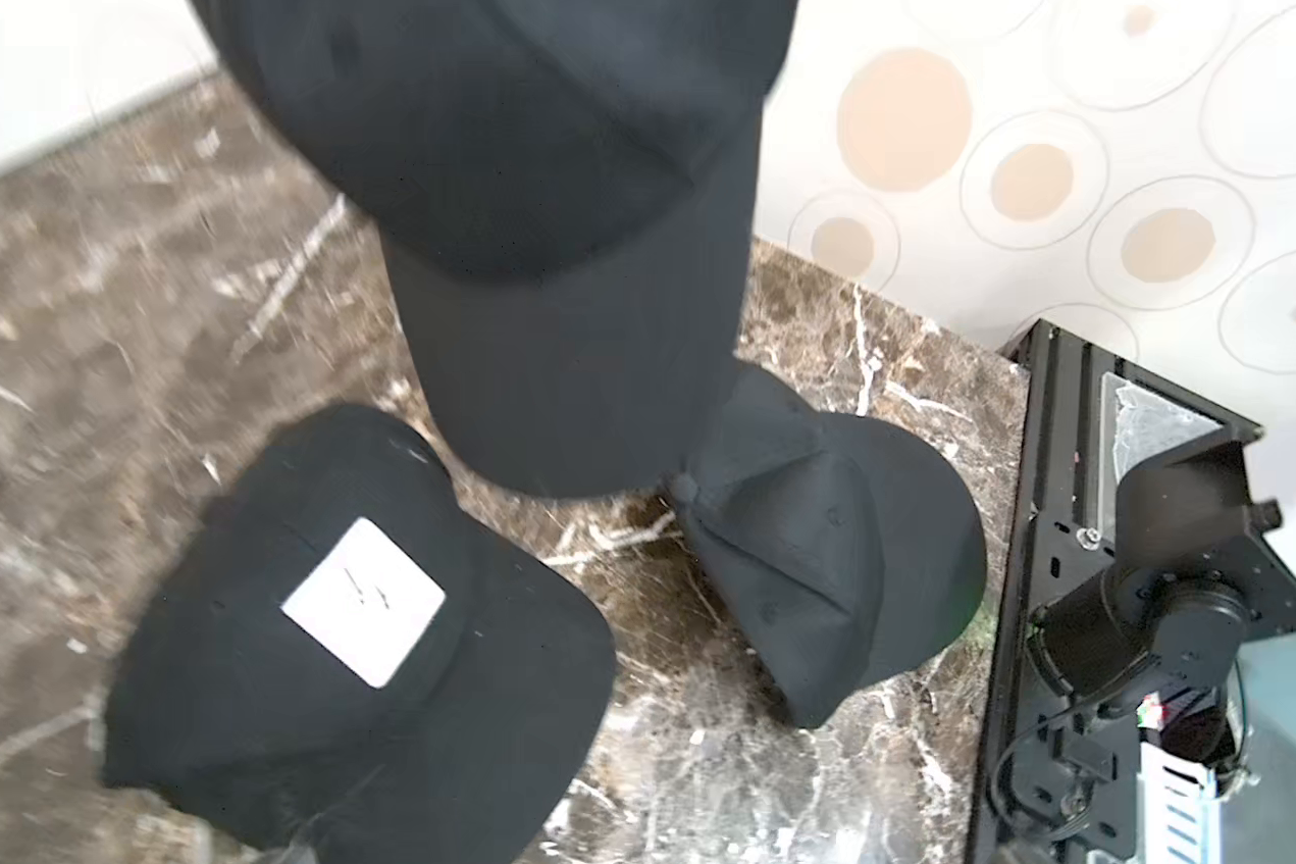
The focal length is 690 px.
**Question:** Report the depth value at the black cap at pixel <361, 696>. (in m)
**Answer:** approximately 0.281 metres

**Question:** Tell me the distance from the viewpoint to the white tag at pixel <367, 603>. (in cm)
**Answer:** approximately 28.8 centimetres

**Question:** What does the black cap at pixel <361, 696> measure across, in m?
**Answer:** approximately 0.184 metres

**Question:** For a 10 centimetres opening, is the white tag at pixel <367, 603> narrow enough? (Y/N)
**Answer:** Y

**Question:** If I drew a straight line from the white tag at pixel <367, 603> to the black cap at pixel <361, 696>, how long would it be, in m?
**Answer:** approximately 0.035 metres

